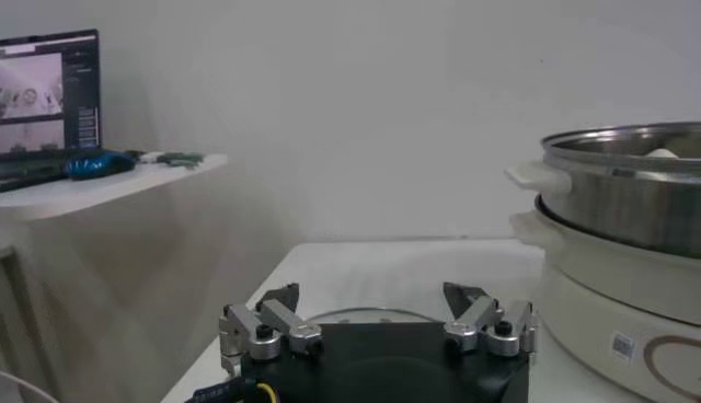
Estimate depth: point (x=195, y=205).

818 mm.

Estimate depth: the laptop at pixel (x=49, y=94).

698 mm.

Estimate depth: point (x=139, y=354).

967 mm.

Estimate depth: point (x=328, y=287).

580 mm.

